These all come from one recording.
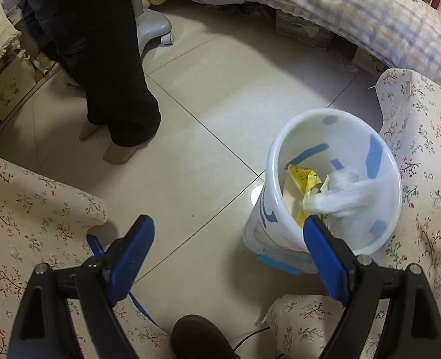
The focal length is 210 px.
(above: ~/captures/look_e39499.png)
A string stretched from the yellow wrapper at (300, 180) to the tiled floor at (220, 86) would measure 48.7 centimetres.
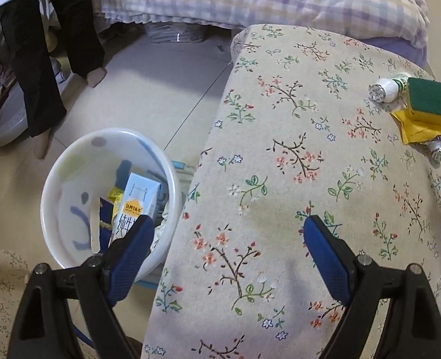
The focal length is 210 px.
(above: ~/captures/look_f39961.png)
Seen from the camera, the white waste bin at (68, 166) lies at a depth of 22.1 centimetres.
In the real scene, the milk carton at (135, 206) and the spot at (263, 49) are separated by 29.1 centimetres, point to point.
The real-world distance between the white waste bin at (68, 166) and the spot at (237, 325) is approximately 26.5 centimetres.
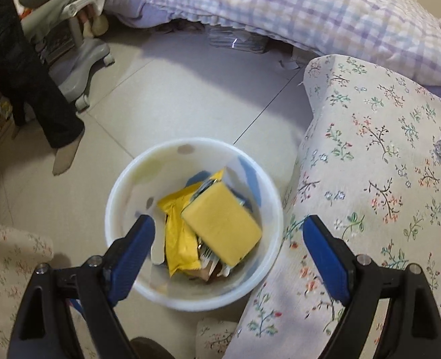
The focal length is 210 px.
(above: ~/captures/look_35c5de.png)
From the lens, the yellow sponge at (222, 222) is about 22.9 centimetres away.
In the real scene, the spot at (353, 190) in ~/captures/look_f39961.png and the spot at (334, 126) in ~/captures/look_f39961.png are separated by 7.7 centimetres, point to point.
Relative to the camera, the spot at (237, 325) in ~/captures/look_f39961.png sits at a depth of 13.7 centimetres.
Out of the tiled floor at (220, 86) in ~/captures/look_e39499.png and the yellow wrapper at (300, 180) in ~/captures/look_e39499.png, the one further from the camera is the tiled floor.
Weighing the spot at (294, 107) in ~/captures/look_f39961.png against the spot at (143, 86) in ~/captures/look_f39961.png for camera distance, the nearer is the spot at (294, 107) in ~/captures/look_f39961.png.
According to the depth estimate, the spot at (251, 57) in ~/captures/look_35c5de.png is 76.4 centimetres from the camera.
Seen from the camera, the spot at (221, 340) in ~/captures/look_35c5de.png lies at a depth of 24.2 centimetres.
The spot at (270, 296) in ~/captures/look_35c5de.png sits 15.8 centimetres from the camera.
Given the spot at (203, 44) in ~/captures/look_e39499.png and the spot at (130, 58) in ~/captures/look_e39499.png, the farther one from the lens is the spot at (203, 44) in ~/captures/look_e39499.png.
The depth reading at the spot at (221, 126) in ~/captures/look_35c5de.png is 61.7 centimetres.
